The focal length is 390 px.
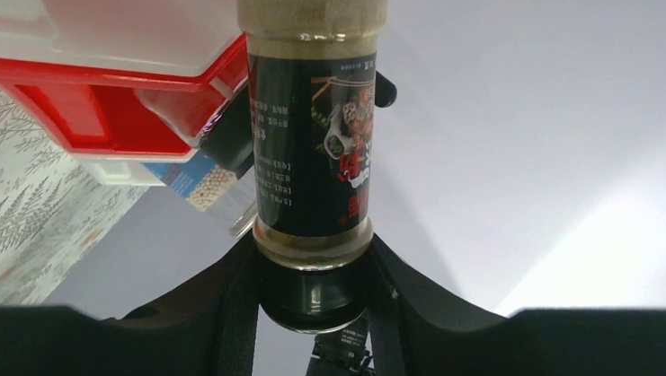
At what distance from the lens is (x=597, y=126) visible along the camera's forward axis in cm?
42.2

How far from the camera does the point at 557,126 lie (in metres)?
0.449

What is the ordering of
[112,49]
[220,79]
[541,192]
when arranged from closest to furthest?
1. [112,49]
2. [220,79]
3. [541,192]

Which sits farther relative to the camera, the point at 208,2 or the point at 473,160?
the point at 473,160

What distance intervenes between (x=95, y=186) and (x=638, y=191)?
631 mm

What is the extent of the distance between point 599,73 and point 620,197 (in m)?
0.185

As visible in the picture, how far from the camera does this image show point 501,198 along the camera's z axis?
0.608 meters

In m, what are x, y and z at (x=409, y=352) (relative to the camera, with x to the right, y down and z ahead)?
(0.013, 0.029, 0.067)

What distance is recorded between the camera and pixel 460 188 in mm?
647

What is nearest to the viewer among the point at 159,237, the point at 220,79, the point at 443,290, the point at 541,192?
the point at 443,290

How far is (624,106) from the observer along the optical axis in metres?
0.389

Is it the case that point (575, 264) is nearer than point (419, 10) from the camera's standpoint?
No

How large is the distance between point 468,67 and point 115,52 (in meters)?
0.419

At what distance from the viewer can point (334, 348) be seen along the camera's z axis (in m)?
0.421

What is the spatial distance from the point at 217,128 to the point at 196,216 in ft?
2.426

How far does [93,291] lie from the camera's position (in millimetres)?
755

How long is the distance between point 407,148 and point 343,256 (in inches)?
21.78

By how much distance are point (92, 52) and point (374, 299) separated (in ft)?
0.350

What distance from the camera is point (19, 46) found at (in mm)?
100

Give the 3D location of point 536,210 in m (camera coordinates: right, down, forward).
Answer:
(0.304, 0.034, 0.586)

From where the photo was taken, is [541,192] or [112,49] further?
[541,192]

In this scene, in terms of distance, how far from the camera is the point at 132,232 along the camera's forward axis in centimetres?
80.1

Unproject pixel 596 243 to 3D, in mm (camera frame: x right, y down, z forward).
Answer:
(381, 81, 568)
